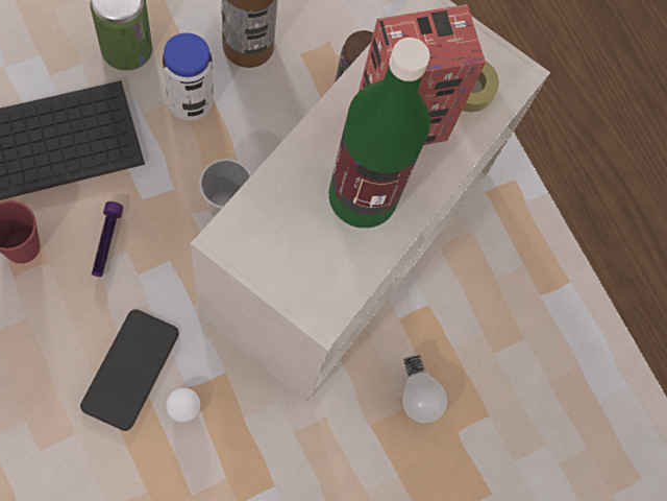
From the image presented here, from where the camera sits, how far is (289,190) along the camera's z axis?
1.061 meters

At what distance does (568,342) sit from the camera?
1.348 m

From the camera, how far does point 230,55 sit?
142.1cm

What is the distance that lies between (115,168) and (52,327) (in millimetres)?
232

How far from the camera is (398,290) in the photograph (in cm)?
134.8

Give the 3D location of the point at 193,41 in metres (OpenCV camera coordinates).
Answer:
(-0.182, -0.272, 1.283)

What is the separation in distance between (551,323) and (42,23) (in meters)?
0.842

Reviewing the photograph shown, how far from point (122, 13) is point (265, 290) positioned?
19.12 inches

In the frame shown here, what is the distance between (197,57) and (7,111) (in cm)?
29.2

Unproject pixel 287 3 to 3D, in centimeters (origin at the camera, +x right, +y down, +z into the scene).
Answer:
(-7.0, -37.0, 147.7)

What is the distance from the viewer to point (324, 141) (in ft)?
3.556

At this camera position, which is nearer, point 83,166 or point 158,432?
point 158,432

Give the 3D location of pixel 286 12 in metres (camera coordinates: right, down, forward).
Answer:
(-0.071, -0.356, 1.472)

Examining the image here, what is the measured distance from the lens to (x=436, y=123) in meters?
1.044

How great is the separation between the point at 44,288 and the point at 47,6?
1.402ft

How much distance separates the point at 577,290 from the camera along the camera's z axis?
4.509ft

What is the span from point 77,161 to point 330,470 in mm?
537

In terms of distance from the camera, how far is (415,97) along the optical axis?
83.6 cm

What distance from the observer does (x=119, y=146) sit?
1361 millimetres
